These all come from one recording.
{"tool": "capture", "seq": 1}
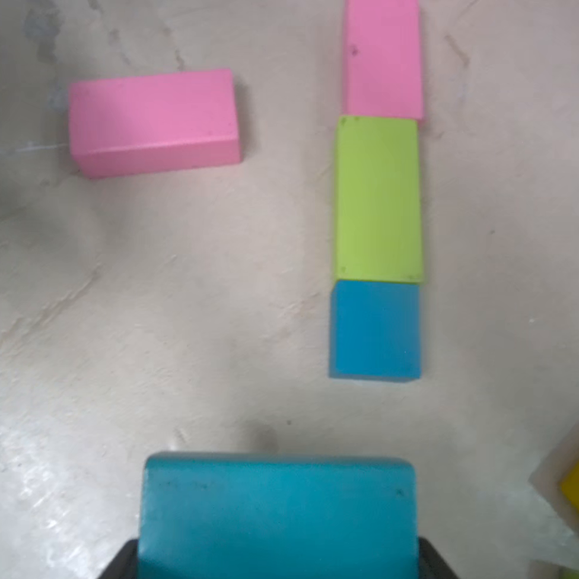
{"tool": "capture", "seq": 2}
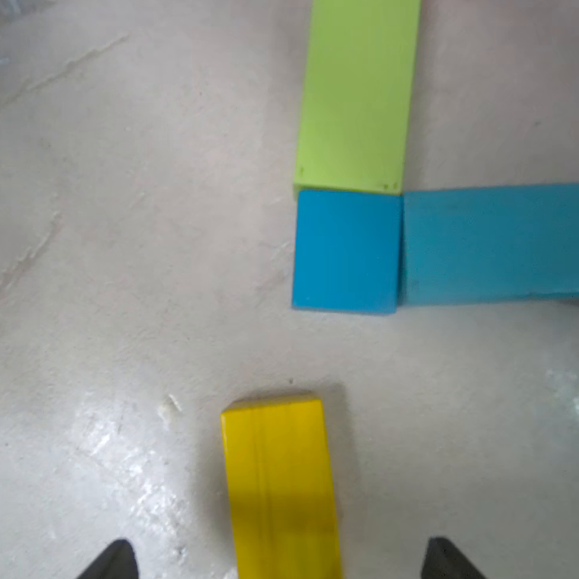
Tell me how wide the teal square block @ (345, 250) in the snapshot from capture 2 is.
2.9 centimeters
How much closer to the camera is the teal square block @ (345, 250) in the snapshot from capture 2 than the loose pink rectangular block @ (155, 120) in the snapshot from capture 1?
3.6 centimeters
